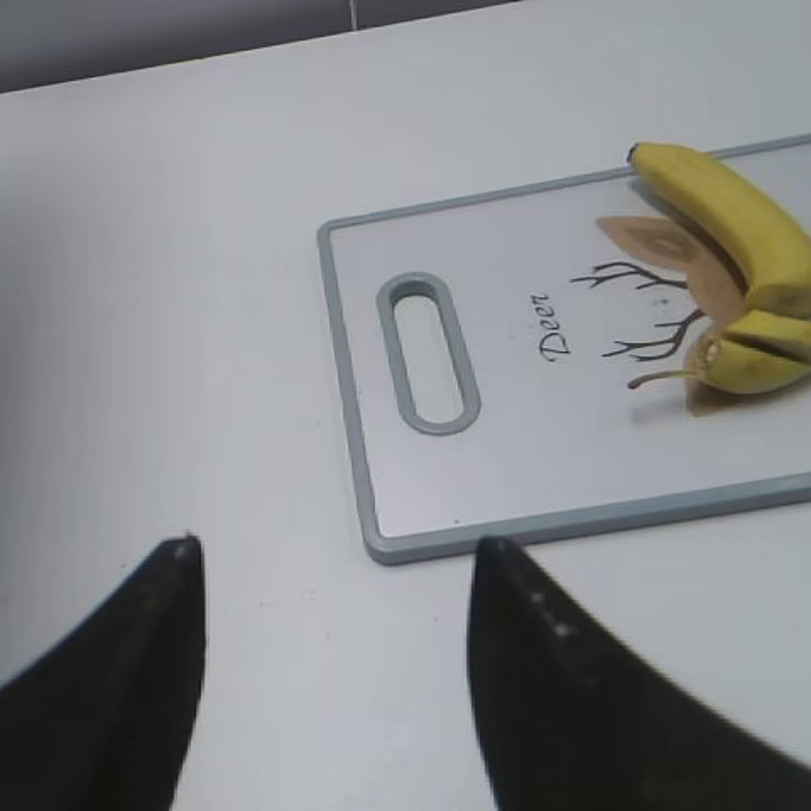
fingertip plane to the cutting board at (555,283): 331mm
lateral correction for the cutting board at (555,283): right
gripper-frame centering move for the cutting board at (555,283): 122mm right / 40mm down
